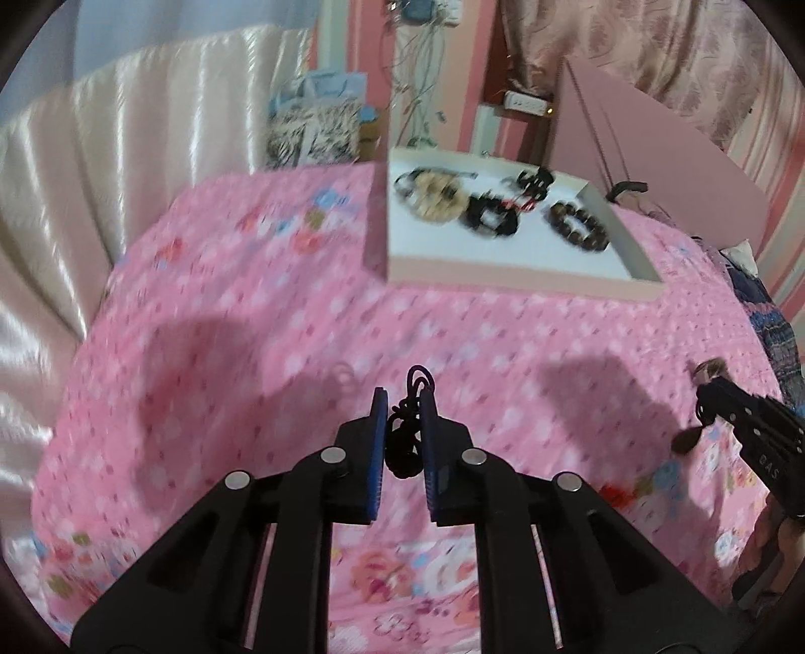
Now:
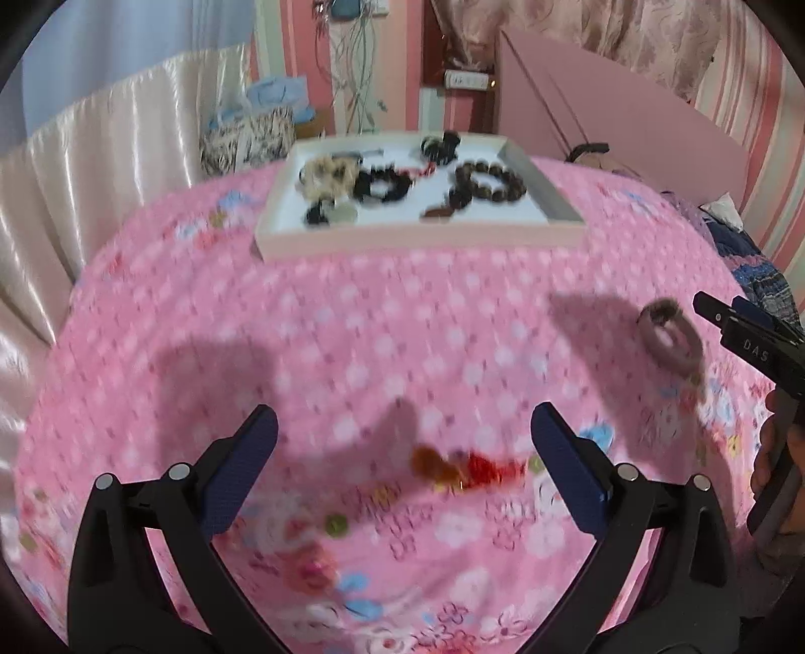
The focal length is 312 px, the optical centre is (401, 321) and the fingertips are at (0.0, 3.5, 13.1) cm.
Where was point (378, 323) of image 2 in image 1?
[520, 365]
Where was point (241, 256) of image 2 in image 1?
[356, 270]
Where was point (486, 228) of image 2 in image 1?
[588, 278]
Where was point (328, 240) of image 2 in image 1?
[458, 270]
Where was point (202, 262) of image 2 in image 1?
[304, 269]
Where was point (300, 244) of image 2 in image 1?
[430, 269]
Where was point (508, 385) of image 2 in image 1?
[620, 427]
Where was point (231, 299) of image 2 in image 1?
[354, 320]
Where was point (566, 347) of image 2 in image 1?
[653, 395]
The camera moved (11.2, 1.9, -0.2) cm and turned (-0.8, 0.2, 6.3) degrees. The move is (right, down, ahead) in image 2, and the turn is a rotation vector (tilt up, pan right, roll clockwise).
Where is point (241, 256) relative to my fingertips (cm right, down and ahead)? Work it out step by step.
Match in image 1: (356, 270)
Lens distortion: too large to triangulate
Depth ~ 27.5 cm
Right of the camera ~ -15.8 cm
Down from the camera ~ -6.4 cm
From the fingertips = (right, down, depth) - fingertips = (-15.8, -6.4, 27.5) - (0.0, 3.5, 13.1) = (-15.8, -9.9, 14.4) cm
If I closed now, would that point be between the fingertips? no
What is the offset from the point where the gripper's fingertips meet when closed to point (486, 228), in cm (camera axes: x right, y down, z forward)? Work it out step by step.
Match in image 1: (588, 278)
Lens distortion: too large to triangulate
Depth ~ 26.8 cm
Right of the camera ~ 7.7 cm
Down from the camera ~ -8.4 cm
From the fingertips = (right, down, depth) - fingertips = (7.7, -8.4, 26.8) - (0.0, 3.5, 13.1) = (7.7, -11.9, 13.7) cm
If I closed now, would that point be between the fingertips? no
